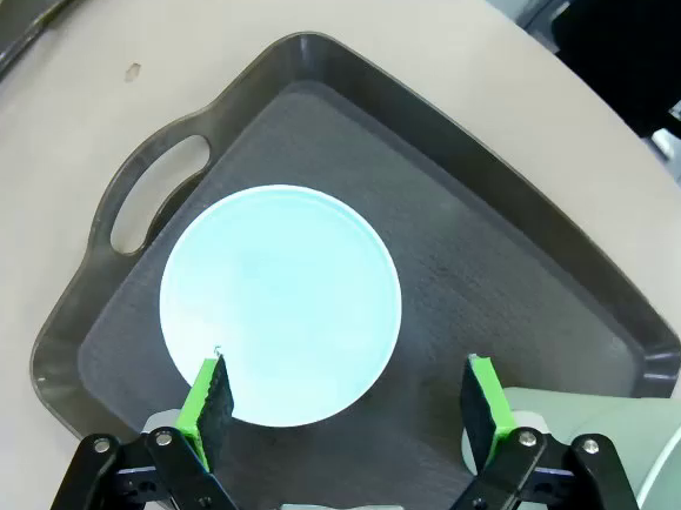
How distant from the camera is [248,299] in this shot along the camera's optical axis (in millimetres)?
191

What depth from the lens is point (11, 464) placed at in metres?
0.205

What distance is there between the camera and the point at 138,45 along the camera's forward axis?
0.264 m

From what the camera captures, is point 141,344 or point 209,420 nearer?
point 209,420

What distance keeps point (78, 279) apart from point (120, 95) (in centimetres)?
13.3

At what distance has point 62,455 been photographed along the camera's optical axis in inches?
8.43

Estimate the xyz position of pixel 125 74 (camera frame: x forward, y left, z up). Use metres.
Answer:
(0.259, 0.153, 0.129)

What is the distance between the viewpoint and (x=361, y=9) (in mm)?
293

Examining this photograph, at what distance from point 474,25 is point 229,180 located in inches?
9.27

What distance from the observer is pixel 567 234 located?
0.850ft

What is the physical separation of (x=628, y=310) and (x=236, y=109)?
12.19 inches

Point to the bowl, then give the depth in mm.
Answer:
[280, 304], 193 mm

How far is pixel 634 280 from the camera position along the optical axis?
0.950 ft

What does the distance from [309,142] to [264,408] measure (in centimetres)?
16.3

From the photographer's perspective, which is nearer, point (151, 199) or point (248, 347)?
point (248, 347)

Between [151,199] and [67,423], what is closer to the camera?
[67,423]

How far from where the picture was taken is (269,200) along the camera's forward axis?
199mm

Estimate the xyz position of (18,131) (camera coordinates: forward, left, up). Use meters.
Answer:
(0.242, 0.237, 0.093)
